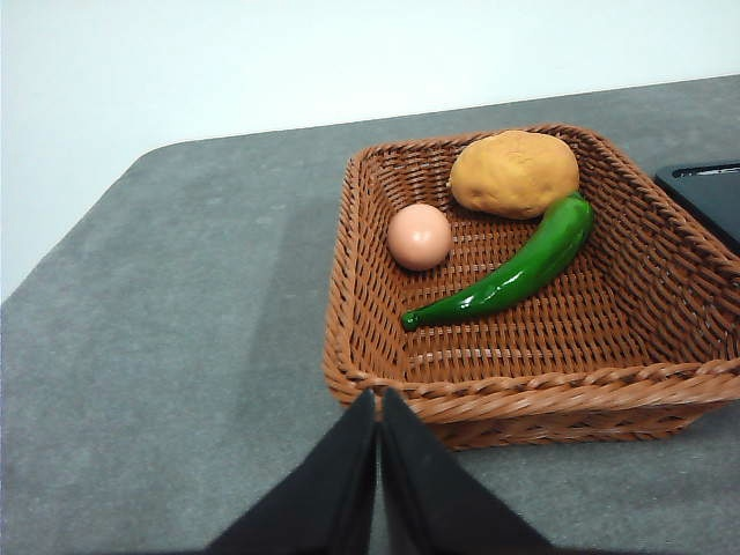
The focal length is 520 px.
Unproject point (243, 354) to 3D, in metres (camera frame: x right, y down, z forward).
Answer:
(-0.084, 0.047, 0.326)

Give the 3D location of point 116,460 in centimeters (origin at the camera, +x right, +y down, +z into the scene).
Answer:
(-13.2, 9.2, 26.6)

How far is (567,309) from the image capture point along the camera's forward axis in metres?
0.313

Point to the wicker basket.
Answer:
(382, 383)

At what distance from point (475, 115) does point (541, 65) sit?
0.351ft

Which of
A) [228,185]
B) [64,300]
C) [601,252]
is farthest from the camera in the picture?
[228,185]

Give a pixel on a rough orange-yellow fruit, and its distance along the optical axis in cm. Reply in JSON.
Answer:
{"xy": [515, 174], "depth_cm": 36.8}

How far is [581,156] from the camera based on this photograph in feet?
1.294

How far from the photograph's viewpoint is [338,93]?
0.679 metres

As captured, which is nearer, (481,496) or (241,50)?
(481,496)

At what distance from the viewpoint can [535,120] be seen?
0.631 meters

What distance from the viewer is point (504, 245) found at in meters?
0.381

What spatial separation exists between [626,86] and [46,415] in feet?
2.415

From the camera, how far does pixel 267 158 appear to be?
62.2 cm

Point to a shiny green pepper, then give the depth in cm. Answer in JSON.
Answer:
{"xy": [509, 276], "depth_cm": 31.0}

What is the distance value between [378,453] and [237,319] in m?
0.261

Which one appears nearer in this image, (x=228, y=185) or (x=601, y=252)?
(x=601, y=252)

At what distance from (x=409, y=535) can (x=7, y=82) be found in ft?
2.541

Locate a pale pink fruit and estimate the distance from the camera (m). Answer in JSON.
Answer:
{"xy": [419, 237], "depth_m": 0.337}

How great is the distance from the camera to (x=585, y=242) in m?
0.358

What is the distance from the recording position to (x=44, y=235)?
747mm
